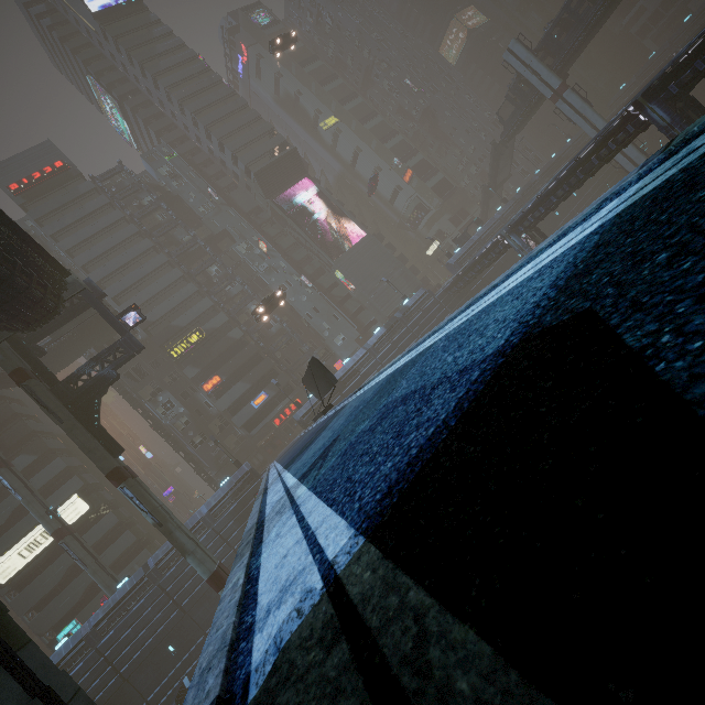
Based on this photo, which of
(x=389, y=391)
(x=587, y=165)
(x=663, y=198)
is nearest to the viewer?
(x=663, y=198)

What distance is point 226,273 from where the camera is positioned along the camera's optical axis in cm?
5384

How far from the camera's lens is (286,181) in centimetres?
5844

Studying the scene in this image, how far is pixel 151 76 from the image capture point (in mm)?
55812

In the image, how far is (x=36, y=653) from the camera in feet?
29.3

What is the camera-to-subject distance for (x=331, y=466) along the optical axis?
12.9 ft

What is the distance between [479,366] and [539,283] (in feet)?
3.37

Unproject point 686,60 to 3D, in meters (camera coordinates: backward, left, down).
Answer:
(-19.23, -18.24, -15.96)

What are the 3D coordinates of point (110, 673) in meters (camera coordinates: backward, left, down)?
(-28.92, 19.84, 26.35)

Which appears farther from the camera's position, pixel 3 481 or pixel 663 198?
pixel 3 481

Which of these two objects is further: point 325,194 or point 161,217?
point 325,194

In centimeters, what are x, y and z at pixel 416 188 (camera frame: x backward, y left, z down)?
(-7488, -1369, -3475)

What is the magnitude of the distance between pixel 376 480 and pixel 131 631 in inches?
1603

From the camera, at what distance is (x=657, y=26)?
7812 centimetres

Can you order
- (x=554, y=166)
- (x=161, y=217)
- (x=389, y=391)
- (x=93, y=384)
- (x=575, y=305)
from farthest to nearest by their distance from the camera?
1. (x=554, y=166)
2. (x=161, y=217)
3. (x=93, y=384)
4. (x=389, y=391)
5. (x=575, y=305)

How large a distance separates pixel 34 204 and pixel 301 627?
66.8m

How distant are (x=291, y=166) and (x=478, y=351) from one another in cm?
6442

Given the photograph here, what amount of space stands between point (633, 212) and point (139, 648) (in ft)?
140

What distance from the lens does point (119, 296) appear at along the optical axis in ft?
154

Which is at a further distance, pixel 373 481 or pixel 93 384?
pixel 93 384

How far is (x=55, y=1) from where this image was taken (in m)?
61.0

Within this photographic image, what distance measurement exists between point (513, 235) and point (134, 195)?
54.5 meters

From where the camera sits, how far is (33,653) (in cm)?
885
